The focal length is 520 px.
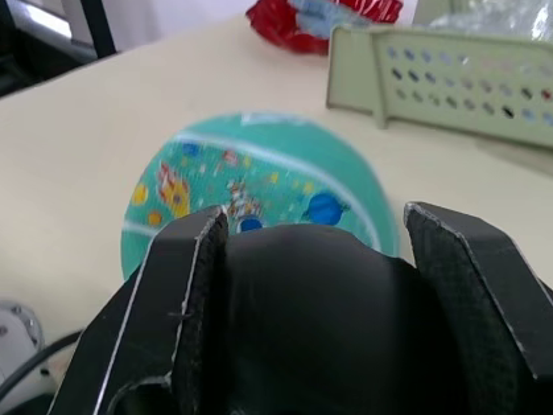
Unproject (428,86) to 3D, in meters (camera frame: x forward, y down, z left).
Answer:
(0.529, -0.124, -0.156)

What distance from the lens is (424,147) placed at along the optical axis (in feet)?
1.775

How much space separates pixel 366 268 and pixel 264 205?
0.769 ft

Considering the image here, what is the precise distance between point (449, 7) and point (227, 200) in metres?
0.529

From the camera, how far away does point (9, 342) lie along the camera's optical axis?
0.976 feet

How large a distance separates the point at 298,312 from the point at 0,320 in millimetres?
291

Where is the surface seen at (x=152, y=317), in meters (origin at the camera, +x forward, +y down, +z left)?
(0.062, 0.013, 0.015)

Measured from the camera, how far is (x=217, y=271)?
0.079 m

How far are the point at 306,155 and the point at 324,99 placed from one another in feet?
1.201

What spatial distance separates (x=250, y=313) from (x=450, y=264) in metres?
0.029

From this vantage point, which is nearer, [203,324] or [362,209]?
[203,324]

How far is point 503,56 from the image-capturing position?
472 mm

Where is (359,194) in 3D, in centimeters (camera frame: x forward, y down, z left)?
(29.1, -0.7, -4.6)

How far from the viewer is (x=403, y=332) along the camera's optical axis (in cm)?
7.2

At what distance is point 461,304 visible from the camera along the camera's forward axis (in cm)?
7.1

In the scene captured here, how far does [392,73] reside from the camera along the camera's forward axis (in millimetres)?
545

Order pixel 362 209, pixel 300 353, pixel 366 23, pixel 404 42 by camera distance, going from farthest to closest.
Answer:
pixel 366 23 → pixel 404 42 → pixel 362 209 → pixel 300 353

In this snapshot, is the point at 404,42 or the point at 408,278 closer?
the point at 408,278

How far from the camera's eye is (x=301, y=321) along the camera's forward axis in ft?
0.231

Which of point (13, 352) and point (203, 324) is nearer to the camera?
point (203, 324)

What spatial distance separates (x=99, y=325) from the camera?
0.206 ft

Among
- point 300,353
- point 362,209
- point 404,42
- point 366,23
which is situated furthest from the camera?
point 366,23

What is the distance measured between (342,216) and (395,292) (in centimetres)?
20.7
